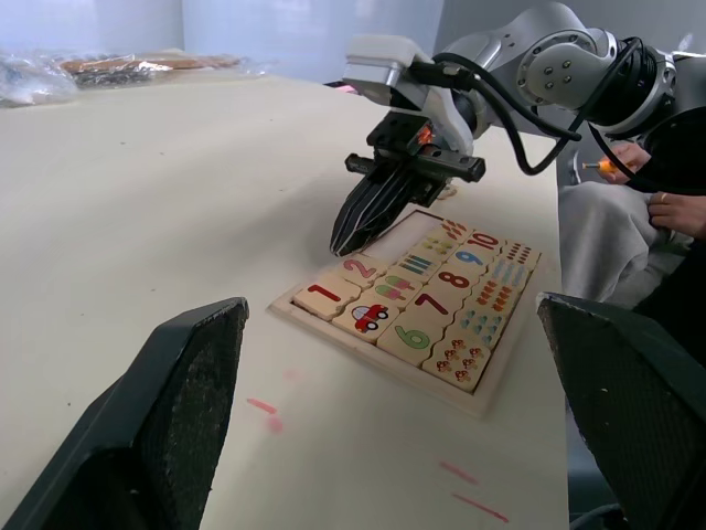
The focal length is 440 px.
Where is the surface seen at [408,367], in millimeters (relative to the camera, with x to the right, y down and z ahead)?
(28, 55, 230)

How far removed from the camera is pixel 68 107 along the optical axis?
0.518 meters

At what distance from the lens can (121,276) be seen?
26.2 cm

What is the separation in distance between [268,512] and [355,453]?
42 millimetres

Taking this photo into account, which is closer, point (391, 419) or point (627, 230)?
point (391, 419)

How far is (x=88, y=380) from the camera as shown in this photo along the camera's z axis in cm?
19.6

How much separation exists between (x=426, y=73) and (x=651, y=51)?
0.181 metres

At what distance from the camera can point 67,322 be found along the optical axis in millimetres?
224

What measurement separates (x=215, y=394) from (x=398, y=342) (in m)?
0.169

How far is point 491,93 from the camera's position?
283 mm

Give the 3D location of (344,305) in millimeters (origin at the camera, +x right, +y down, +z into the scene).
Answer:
(-6, 26, 266)

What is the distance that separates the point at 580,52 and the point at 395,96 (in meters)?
0.141

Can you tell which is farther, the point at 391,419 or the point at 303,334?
the point at 303,334

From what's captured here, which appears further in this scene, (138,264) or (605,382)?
(138,264)

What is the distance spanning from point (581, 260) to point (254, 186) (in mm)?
673

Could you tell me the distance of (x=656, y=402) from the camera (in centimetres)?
6.4

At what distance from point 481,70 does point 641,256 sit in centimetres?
73.2

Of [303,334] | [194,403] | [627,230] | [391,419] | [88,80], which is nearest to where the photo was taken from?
[194,403]

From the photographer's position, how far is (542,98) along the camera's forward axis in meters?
0.326

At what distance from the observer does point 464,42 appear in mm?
324

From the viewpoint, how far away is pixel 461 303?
280mm

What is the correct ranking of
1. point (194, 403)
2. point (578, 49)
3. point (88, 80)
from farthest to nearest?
point (88, 80), point (578, 49), point (194, 403)

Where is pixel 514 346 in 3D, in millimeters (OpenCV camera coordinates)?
(94, 49, 256)
